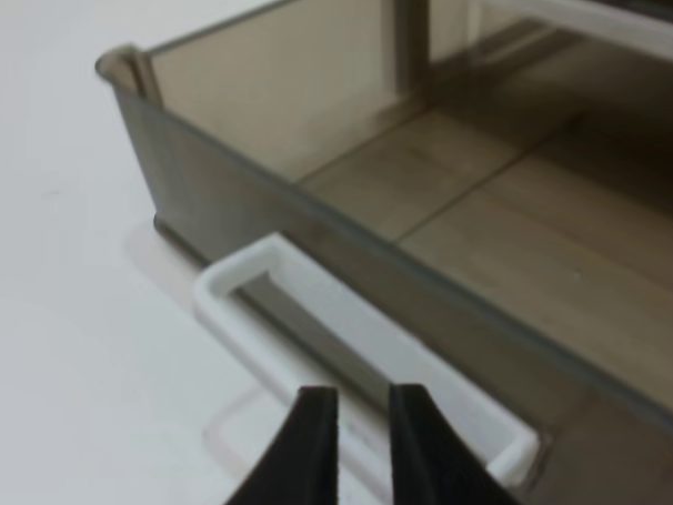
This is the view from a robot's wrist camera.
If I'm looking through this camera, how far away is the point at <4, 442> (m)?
0.260

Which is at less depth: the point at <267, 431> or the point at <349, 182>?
point at <267, 431>

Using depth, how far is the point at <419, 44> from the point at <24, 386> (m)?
0.265

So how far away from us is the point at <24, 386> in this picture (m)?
0.279

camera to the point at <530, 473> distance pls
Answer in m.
0.194

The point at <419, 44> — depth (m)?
0.383

